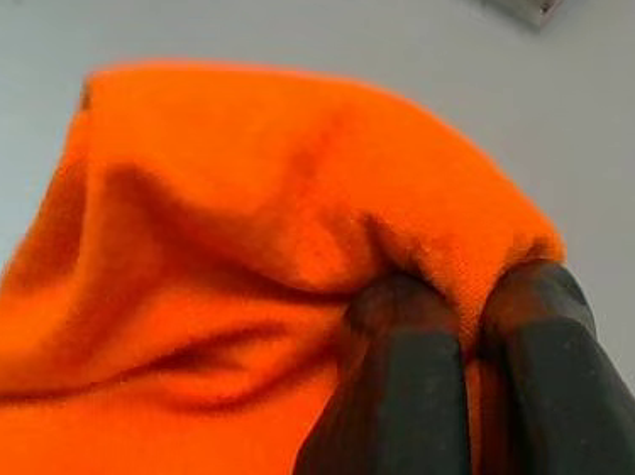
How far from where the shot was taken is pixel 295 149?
9.0 centimetres

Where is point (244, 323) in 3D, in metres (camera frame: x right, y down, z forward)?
(-0.010, 0.012, 0.095)

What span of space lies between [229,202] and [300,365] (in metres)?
0.03

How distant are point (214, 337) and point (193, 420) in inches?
0.50

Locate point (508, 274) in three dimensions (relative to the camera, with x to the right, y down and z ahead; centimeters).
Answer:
(2.3, 0.5, 8.1)

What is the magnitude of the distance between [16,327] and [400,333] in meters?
0.06

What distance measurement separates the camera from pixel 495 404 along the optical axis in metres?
0.07

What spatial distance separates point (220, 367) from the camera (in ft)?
0.32

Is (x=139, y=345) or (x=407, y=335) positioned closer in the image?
(x=407, y=335)

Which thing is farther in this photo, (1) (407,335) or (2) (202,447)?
(2) (202,447)

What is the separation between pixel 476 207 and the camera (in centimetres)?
8.2

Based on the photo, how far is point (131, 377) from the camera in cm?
10.2

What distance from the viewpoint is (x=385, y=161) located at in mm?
88

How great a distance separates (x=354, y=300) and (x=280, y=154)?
0.02 metres

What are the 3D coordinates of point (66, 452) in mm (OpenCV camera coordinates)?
(-35, 30, 101)

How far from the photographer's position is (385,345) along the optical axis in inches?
2.72

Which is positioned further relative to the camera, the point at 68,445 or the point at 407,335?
the point at 68,445

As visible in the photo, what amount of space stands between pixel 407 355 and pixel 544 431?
0.01 meters

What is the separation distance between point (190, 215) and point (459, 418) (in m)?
0.04

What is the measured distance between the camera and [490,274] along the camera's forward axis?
0.258ft

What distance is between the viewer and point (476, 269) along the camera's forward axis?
0.08 metres
